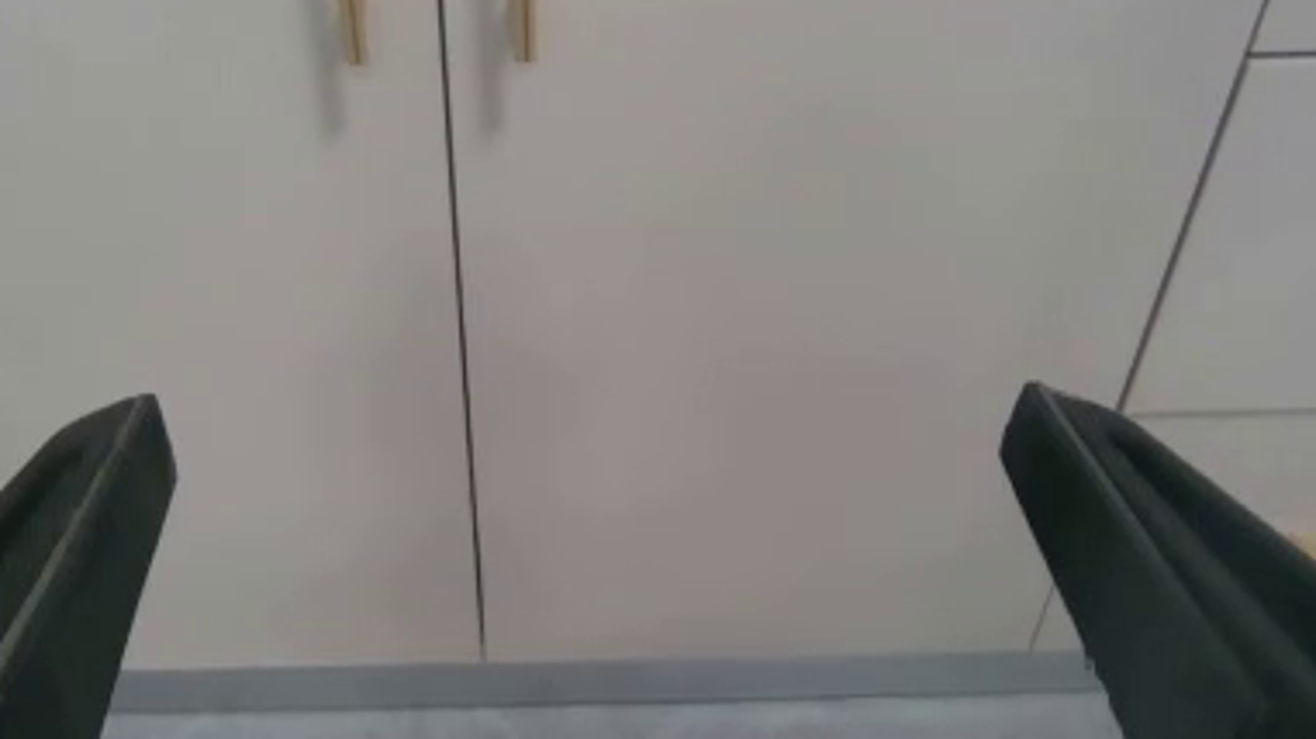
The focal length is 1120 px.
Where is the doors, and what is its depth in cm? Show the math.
Position in the image: (789, 188)
Edge pixels: (464, 248), (1165, 248)
Size in the image = 1165 - 464 = 701 px
Physical size ~ 40.3 cm
Depth = focal length * physical size / size in the image = 1120 * 40.3 / 701 = 64.4 cm
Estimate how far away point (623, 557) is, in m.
0.787
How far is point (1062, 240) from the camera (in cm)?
62.9
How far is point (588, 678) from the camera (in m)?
0.937
